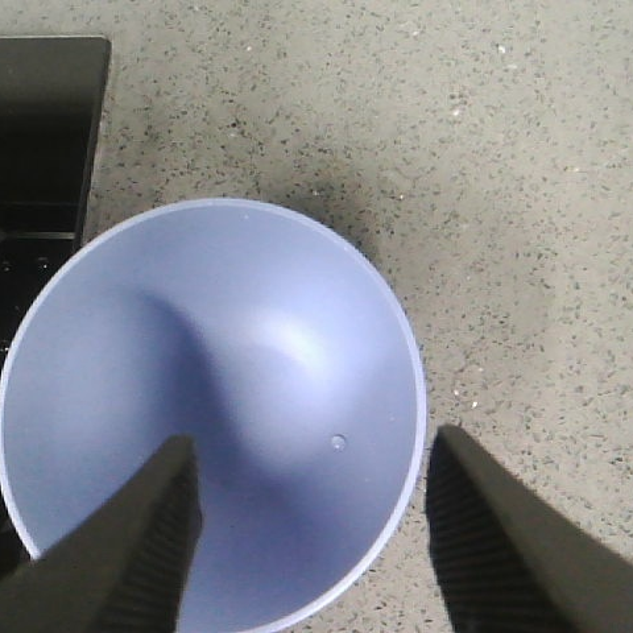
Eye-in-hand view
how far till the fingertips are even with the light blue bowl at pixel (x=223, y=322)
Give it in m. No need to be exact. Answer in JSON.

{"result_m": 0.16}

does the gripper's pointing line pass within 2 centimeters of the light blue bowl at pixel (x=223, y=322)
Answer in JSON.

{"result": false}

